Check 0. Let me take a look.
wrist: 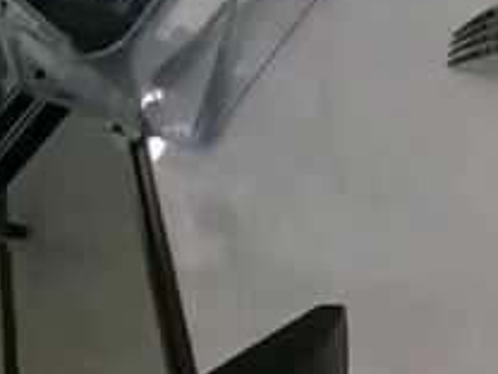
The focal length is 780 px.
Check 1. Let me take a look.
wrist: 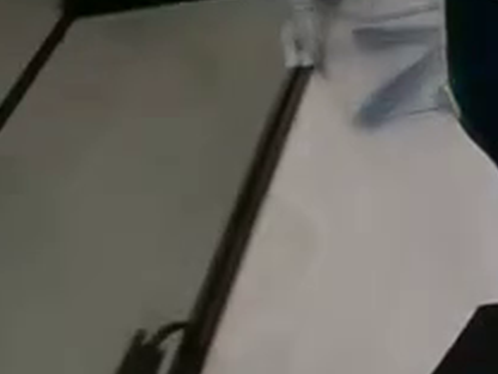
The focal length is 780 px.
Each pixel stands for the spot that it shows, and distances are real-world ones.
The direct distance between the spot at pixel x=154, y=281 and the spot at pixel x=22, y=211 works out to 55 centimetres.
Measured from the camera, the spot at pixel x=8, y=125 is 252 centimetres away.
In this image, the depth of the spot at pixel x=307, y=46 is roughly 62 centimetres.
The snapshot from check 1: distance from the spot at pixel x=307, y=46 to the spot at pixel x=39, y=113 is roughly 199 centimetres
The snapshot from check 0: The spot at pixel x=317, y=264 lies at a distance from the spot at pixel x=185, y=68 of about 23 centimetres.
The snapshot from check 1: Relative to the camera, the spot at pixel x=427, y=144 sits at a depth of 49 centimetres.
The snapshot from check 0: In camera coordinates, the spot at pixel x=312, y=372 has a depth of 9 centimetres.
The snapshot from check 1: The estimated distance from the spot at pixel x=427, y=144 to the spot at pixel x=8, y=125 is 217 centimetres.
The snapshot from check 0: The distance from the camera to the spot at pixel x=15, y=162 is 77 centimetres.
